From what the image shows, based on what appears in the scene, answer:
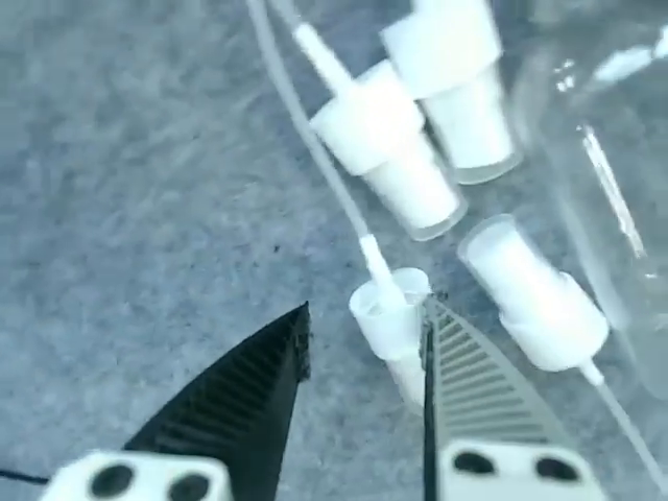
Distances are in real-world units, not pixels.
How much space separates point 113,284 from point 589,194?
0.13 m

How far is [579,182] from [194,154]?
0.10 metres

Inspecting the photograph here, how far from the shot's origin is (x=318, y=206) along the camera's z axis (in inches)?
4.98

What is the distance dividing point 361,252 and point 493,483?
7.0 cm

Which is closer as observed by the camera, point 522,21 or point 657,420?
point 522,21

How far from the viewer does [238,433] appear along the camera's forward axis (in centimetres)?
8.6

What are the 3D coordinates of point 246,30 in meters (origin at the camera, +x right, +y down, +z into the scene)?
(-0.020, -0.051, 0.111)

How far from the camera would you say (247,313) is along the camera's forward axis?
0.14m

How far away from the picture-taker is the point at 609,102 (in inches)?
4.44

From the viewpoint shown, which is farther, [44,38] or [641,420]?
[641,420]

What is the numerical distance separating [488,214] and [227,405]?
0.08 metres

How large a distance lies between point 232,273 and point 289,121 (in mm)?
47

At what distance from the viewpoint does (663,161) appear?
0.12 meters

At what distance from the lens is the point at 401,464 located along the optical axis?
16.1 centimetres

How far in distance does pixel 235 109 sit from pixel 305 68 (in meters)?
0.02

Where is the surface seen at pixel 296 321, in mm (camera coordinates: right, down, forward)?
(-10, 19, 124)

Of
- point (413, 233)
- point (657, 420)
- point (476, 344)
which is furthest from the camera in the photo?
point (657, 420)

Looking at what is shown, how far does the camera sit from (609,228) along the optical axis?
12.5 cm

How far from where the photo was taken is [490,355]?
0.338 ft

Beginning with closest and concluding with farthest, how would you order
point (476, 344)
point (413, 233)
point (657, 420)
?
point (476, 344), point (413, 233), point (657, 420)

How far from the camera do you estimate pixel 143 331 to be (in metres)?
0.14

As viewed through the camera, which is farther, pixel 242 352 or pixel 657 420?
pixel 657 420

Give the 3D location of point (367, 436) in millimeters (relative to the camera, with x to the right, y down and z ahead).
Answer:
(11, 62, 157)
